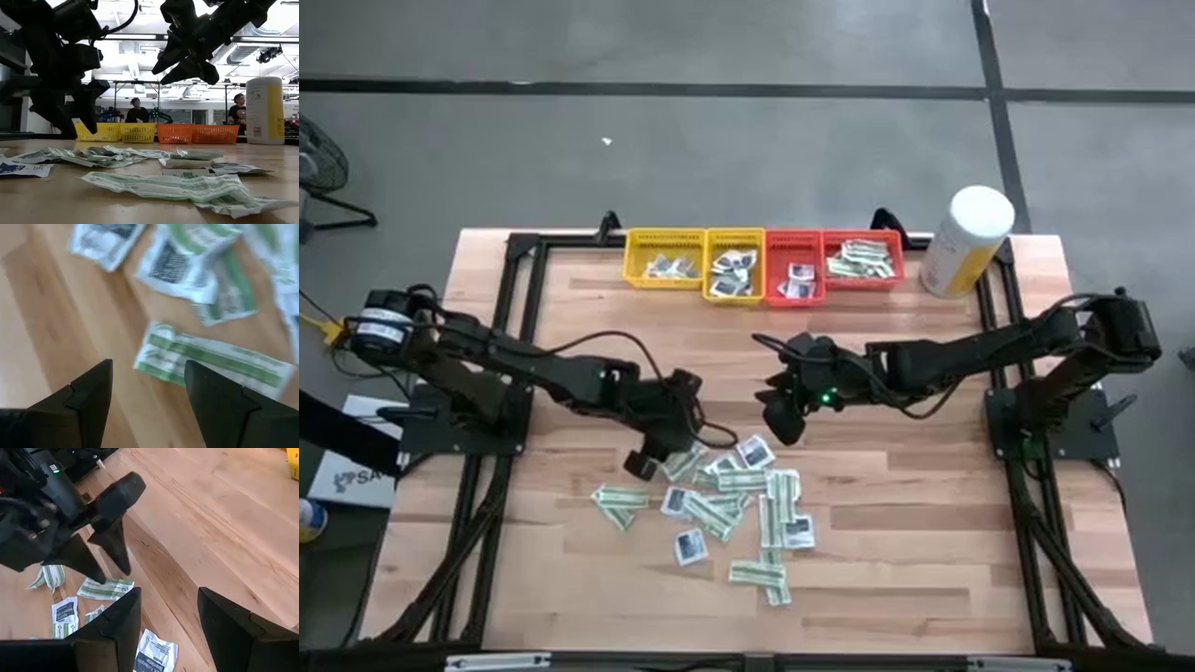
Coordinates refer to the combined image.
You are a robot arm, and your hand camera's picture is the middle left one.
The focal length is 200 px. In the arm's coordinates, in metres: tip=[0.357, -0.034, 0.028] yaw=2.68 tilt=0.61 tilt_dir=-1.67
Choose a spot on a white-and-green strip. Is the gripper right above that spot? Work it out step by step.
White-and-green strip: at (212, 356)
Spot straight below the gripper: (155, 374)
Offset right in the picture: about 0.035 m
Offset up in the picture: about 0.011 m
Picture right, in the arm's axes = (cos(yaw), sin(yaw)) = (cos(2.68), sin(2.68)) = (-0.895, 0.445)
Picture up, in the arm's axes = (-sin(yaw), cos(yaw)) = (-0.445, -0.895)
Move = offset right * picture right + offset up * picture up = 0.035 * (-0.895, 0.445) + 0.011 * (-0.445, -0.895) = (-0.036, 0.006) m
Goal = tip + move = (0.357, -0.034) + (-0.036, 0.006) = (0.321, -0.028) m
Distance to move = sqrt((-0.036)^2 + 0.006^2) = 0.036 m
Lined up (within 0.02 m)? 0.036 >= 0.02, so no
